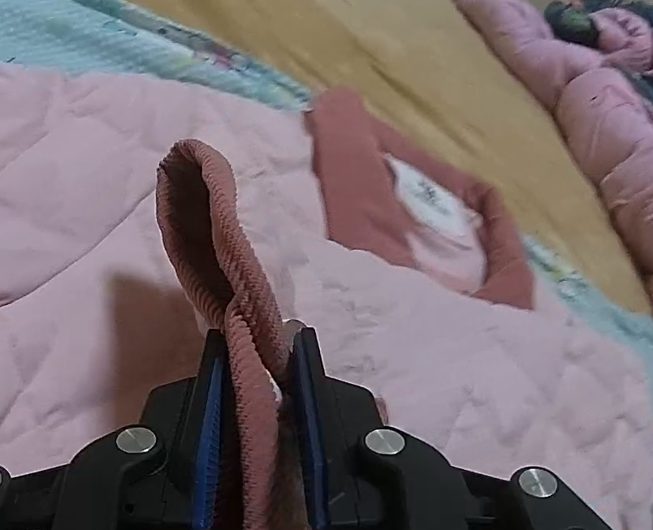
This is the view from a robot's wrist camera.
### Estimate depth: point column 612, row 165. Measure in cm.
95.6

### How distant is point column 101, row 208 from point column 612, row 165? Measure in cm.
107.3

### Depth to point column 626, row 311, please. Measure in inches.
26.0

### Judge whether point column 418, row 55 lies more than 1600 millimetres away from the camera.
No.

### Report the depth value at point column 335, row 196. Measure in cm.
28.4

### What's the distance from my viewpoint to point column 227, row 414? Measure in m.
0.101

